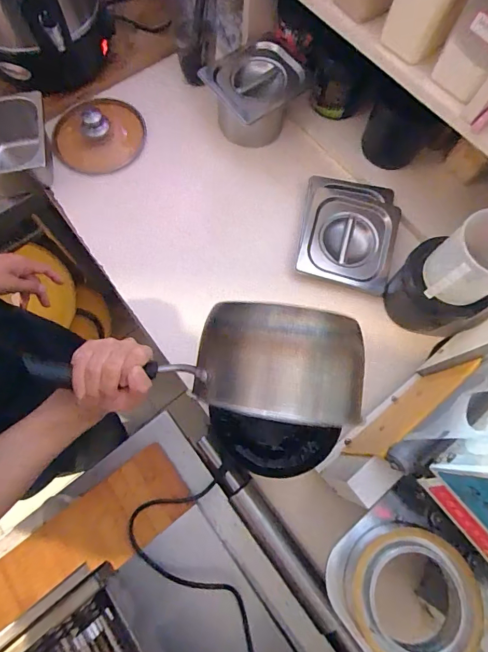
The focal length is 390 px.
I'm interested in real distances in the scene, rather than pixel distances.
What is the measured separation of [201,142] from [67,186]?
29.2 cm

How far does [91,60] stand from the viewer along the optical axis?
85.5cm

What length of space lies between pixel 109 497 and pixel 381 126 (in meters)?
0.78

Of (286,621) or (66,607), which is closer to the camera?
(66,607)

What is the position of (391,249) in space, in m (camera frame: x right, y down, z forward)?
(0.276, -0.147, 0.750)

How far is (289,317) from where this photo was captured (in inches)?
14.30

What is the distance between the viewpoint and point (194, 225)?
76.5 cm

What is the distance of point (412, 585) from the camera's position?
0.56 meters

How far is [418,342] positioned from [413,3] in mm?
493

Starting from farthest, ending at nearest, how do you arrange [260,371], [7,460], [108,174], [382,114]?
[108,174] > [382,114] > [7,460] > [260,371]

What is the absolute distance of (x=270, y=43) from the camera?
0.73m

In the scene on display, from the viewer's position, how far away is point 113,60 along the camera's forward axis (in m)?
0.86

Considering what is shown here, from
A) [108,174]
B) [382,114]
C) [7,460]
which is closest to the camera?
[7,460]

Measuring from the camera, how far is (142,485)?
588 millimetres

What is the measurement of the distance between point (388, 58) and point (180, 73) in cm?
47.8

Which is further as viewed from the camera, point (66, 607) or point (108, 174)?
point (108, 174)

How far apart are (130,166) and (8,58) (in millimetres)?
312

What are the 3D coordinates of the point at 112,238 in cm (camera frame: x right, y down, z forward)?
(-25.6, -17.1, 74.1)

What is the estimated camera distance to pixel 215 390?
0.38 m

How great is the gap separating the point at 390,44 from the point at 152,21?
581 millimetres

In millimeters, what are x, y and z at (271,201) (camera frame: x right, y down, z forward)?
(53, -246, 761)

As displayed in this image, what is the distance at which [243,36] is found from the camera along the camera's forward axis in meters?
0.83

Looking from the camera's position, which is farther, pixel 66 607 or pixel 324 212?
pixel 324 212
